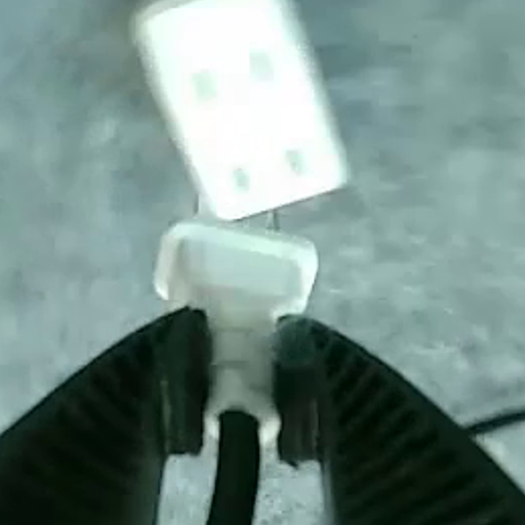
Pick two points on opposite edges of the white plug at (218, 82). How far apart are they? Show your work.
Real size ≈ 3.1 cm
Endpoints: (160, 105), (308, 48)
Size in pixels = √((308 - 160)² + (105 - 48)²) = 159 px
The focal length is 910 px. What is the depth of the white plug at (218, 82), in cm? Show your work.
Depth = focal length × real size / size in pixels = 910 × 3.1 / 159 = 17.7 cm
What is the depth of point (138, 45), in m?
0.195
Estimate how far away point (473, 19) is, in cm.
19.7
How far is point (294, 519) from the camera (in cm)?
24.8
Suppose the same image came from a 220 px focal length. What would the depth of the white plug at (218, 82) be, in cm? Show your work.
Depth = focal length × real size / size in pixels = 220 × 3.1 / 159 = 4.3 cm
